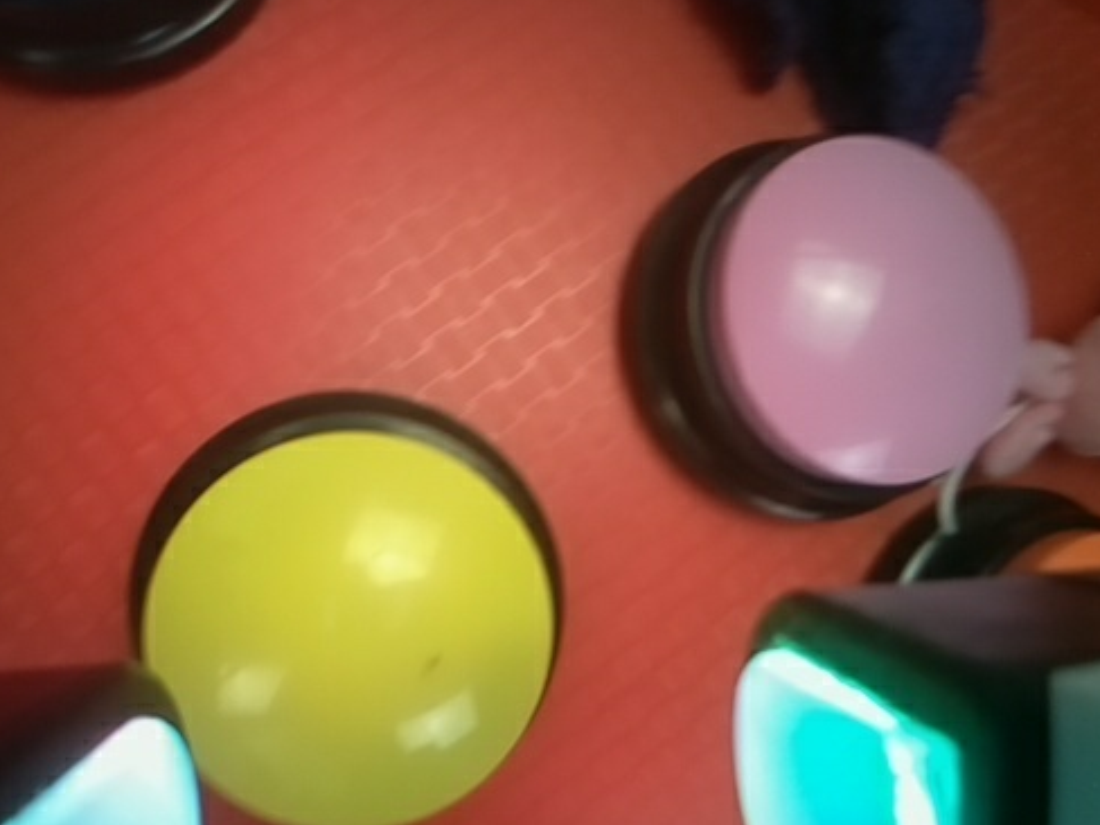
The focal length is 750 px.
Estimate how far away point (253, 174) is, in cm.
15.6
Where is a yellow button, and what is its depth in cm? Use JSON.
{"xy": [348, 630], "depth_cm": 12.6}
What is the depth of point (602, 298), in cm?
16.8
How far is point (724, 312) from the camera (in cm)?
13.8
